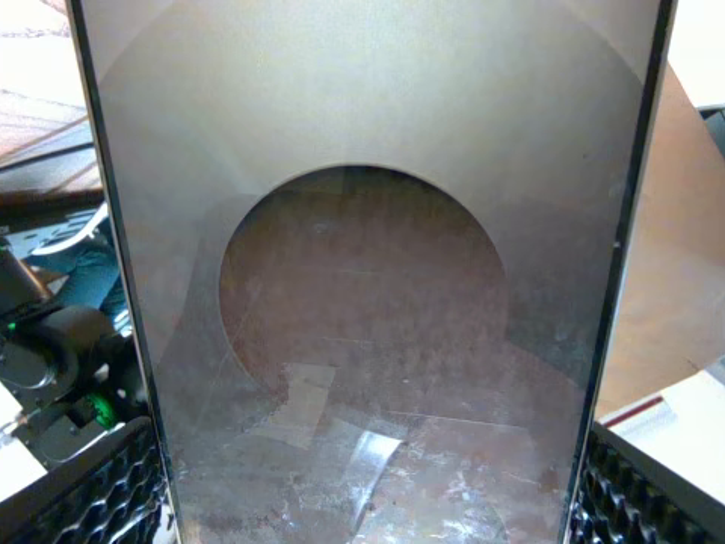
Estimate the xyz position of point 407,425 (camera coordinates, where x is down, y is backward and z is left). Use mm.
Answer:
(27, -86, -8)

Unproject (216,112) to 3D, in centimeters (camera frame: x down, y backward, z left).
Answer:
(-2.3, -7.0, 2.1)

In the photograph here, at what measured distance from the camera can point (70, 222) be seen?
1.625 feet

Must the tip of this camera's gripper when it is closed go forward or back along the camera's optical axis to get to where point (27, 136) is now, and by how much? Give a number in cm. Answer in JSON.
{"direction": "forward", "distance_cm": 25.6}

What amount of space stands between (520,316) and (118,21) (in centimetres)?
7.2

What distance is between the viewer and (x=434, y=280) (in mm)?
77

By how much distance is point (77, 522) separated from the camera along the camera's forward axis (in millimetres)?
66

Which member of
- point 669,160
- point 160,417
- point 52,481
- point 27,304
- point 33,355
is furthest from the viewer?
point 669,160

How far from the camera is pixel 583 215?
71 mm

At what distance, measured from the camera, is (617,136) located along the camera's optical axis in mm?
66

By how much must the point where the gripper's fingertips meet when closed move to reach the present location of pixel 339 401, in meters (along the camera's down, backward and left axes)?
(-0.011, 0.010, 0.005)

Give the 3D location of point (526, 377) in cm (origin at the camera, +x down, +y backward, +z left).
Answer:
(1.7, -8.1, -2.7)

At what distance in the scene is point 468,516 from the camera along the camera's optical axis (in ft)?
0.304

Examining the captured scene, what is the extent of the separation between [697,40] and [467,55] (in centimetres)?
85.1

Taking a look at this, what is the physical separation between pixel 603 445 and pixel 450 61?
0.217 feet

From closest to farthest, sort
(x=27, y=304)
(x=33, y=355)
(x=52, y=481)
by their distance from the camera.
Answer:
(x=52, y=481)
(x=33, y=355)
(x=27, y=304)

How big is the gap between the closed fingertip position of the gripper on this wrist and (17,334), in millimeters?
385

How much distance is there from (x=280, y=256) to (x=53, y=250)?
530 mm

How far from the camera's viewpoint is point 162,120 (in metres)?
0.071

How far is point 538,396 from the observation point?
82 mm

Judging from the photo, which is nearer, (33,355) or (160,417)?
(160,417)

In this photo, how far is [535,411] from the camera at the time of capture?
8.3cm

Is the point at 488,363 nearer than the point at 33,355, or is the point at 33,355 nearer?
the point at 488,363

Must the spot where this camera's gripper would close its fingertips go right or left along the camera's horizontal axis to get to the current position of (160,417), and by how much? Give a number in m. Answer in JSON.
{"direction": "left", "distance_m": 0.037}

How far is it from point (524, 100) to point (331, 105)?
26 mm

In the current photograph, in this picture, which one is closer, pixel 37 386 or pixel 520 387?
pixel 520 387

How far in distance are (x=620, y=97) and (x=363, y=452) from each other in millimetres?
70
